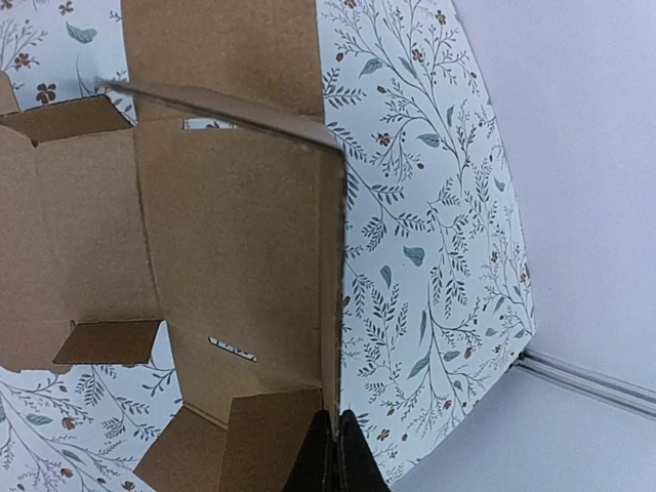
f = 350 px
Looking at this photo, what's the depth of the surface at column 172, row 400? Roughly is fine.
241 millimeters.
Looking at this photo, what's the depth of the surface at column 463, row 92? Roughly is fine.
356 millimeters.
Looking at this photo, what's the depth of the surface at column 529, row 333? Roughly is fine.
496 millimeters.
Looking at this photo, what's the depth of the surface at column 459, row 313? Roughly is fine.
391 millimeters.
